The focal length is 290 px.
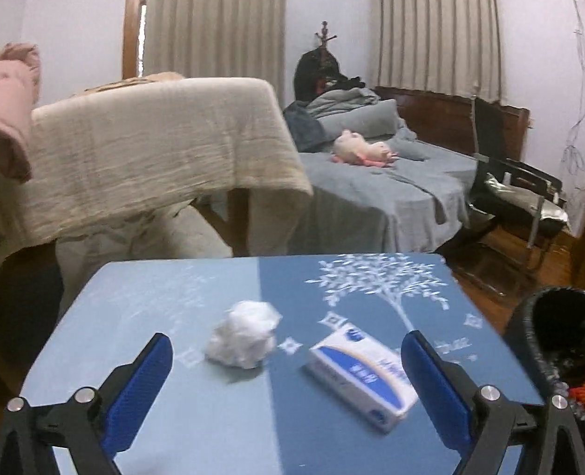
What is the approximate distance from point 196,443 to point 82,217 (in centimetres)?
51.1

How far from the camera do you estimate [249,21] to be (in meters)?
2.187

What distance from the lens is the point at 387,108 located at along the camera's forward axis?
60.93 inches

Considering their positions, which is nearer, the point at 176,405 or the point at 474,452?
the point at 474,452

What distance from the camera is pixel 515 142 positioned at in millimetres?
1796

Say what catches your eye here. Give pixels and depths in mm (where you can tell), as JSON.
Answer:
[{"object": "bin", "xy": [538, 322]}, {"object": "crumpled white tissue", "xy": [243, 340], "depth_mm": 221}, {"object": "black chair", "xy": [515, 196], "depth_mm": 1047}, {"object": "blue tablecloth", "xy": [212, 447], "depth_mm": 175}, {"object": "beige blanket", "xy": [156, 154], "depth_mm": 531}]

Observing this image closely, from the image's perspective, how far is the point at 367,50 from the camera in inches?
110.47

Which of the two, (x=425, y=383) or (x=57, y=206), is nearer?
(x=425, y=383)

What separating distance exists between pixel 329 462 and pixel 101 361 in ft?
0.819

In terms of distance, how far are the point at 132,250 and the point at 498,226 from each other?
266.3cm

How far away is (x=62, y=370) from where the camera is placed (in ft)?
0.694

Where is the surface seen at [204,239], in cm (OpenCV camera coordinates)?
(-49.9, 0.7, 156.5)

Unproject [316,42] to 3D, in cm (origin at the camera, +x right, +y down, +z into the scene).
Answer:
(27.5, -222.3, 268.2)

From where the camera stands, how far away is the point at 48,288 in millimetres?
1060

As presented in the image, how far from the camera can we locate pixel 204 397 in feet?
0.721

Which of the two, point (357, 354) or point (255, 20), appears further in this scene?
point (255, 20)

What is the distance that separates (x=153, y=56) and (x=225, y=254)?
6.192 feet

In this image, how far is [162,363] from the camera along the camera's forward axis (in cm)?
9.8
